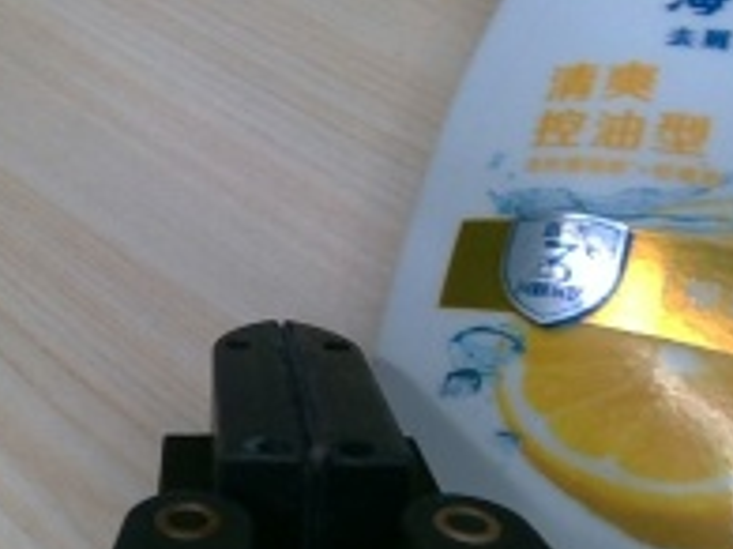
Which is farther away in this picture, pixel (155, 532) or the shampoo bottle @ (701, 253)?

shampoo bottle @ (701, 253)

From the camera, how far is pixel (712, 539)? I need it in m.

0.103

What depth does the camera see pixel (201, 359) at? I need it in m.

0.132

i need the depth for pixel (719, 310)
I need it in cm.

10.9

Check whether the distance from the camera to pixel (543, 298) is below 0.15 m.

yes

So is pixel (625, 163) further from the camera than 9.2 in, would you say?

no

